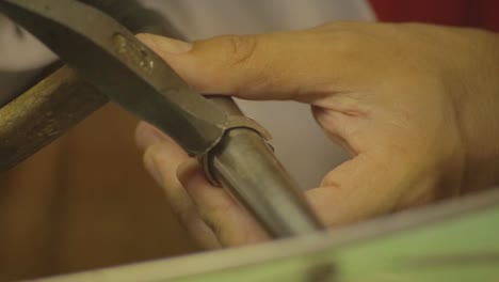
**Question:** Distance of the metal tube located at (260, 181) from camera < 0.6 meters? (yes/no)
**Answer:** yes

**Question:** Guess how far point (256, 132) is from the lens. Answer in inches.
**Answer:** 14.6 inches

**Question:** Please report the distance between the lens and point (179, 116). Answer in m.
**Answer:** 0.358 meters

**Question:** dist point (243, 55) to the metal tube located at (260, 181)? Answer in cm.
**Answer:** 6.8 centimeters

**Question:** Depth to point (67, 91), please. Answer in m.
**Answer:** 0.396 meters

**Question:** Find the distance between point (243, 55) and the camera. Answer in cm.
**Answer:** 39.8 centimeters

